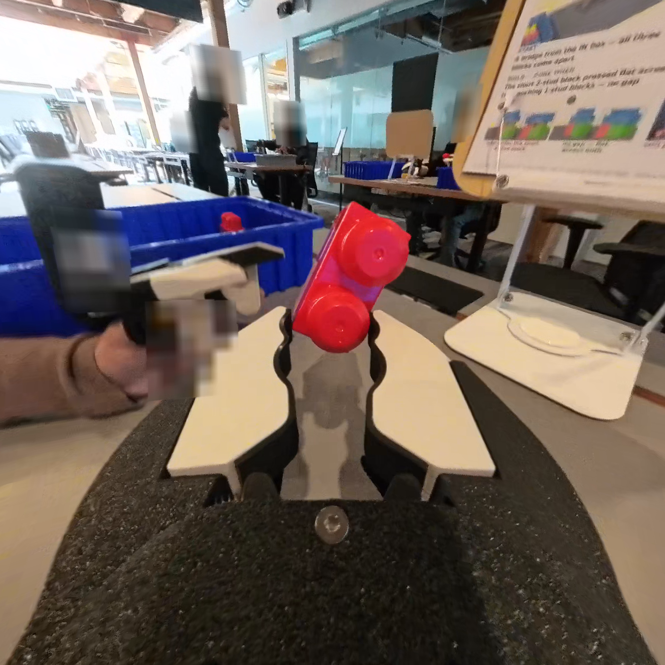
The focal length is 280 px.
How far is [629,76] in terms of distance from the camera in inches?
9.15

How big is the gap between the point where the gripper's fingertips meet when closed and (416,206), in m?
1.823

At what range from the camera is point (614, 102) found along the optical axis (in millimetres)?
240

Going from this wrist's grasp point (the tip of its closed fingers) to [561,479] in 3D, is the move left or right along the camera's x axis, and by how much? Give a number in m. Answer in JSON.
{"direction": "right", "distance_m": 0.049}

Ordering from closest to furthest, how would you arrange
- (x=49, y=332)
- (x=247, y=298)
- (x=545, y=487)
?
(x=545, y=487) → (x=247, y=298) → (x=49, y=332)

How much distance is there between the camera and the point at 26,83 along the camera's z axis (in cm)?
418.1

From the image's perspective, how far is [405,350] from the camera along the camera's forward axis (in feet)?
0.318

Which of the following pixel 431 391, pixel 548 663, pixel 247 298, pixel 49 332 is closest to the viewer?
pixel 548 663

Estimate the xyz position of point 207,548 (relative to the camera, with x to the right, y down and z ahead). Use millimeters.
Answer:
(-20, 35, 46)

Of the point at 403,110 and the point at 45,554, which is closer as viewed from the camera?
the point at 45,554

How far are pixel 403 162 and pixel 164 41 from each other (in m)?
6.013

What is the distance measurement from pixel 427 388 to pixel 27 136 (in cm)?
542.0

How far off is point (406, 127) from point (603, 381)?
6.300 ft

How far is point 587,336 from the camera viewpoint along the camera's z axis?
0.337m

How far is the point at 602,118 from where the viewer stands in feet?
0.806

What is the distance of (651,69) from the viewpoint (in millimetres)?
224

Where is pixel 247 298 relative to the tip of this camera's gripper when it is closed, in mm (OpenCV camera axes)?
(-76, -21, 106)

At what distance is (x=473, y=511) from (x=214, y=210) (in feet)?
2.051

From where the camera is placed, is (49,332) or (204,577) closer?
(204,577)

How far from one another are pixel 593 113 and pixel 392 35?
498.8cm

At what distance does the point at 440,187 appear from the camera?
162.9 centimetres

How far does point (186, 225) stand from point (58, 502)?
48.6 centimetres

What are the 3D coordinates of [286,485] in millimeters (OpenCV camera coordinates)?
(-31, 104, 189)

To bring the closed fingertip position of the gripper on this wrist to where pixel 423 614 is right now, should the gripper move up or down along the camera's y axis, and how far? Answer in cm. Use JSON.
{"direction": "down", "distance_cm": 4.9}

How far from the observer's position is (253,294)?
24.9 cm

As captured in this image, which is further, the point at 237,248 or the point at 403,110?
the point at 403,110

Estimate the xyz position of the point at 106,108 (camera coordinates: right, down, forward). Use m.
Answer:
(-3.949, -3.901, 4.868)
